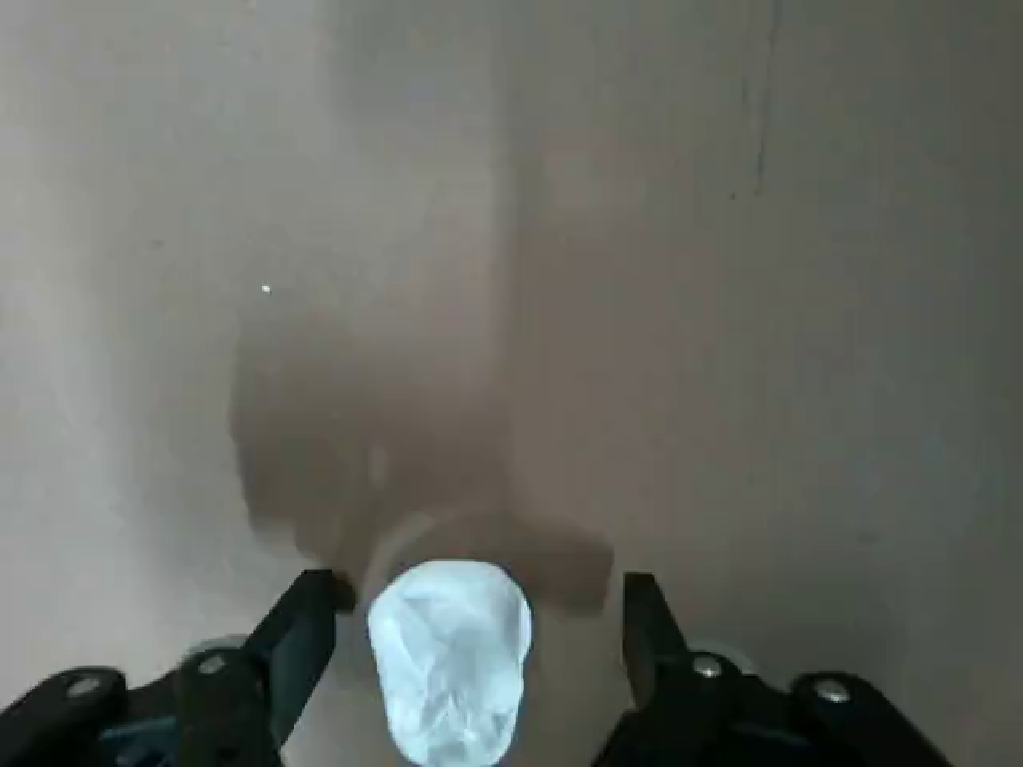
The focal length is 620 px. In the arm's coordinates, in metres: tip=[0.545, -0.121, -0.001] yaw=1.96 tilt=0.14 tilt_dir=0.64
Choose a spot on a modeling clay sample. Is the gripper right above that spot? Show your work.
Modeling clay sample: pixel (451, 659)
Spot straight below the gripper: (481, 593)
Offset right in the image ≈ -0.007 m
Offset up in the image ≈ -0.008 m
Image right, in the arm's axes = (cos(yaw), sin(yaw)) = (cos(1.96), sin(1.96)) = (-0.379, 0.925)
Image up, in the arm's axes = (-sin(yaw), cos(yaw)) = (-0.925, -0.379)
Move = offset right × image right + offset up × image up = -0.007 × (-0.379, 0.925) + (-0.008) × (-0.925, -0.379) = (0.010, -0.003) m
Target = tip + move = (0.545, -0.121) + (0.010, -0.003) = (0.555, -0.124) m
Distance to move = √(0.010² + (-0.003)²) = 0.010 m
Lined up (within 0.02 m)? 0.010 < 0.02, so yes
